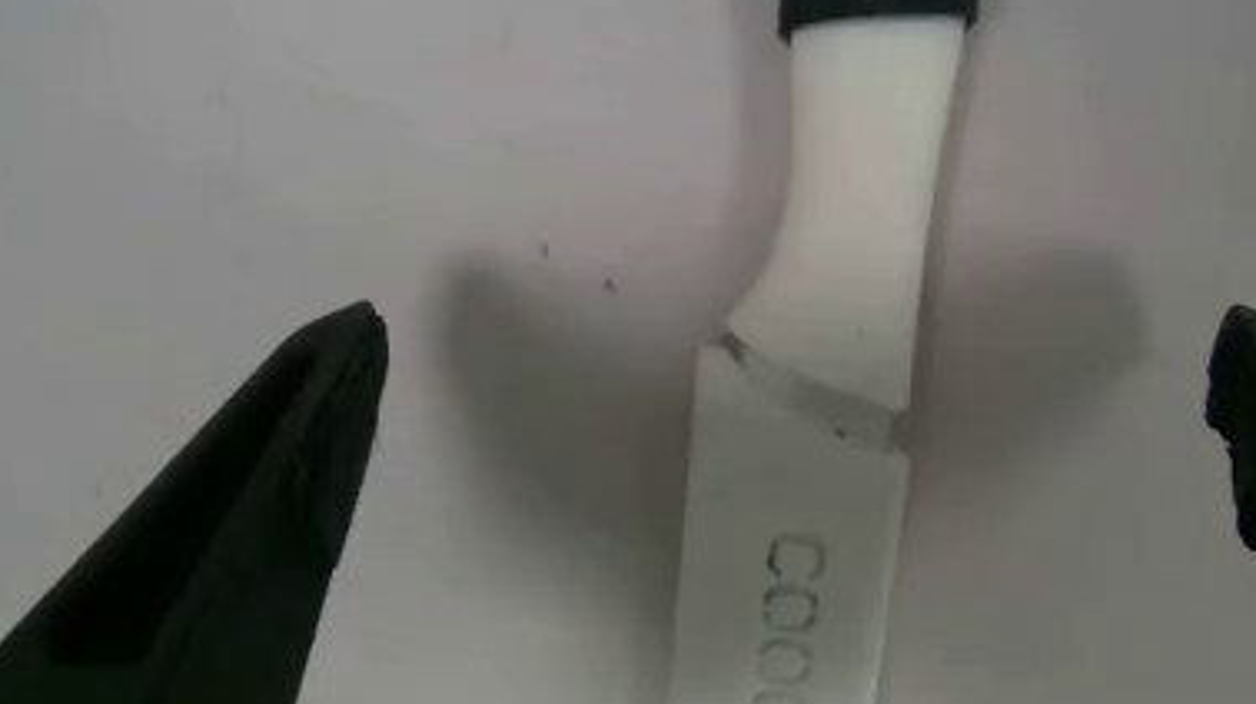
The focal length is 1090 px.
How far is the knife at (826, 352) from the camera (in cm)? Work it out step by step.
Physical size ≈ 2.3 cm
Edge pixels: (725, 338), (909, 365)
Size in the image = √((909 - 725)² + (365 - 338)²) = 186 px
Depth = focal length · physical size / size in the image = 1090 · 2.3 / 186 = 13.5 cm
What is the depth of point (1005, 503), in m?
0.14
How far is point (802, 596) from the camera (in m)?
0.14
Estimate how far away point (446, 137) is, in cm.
13.8
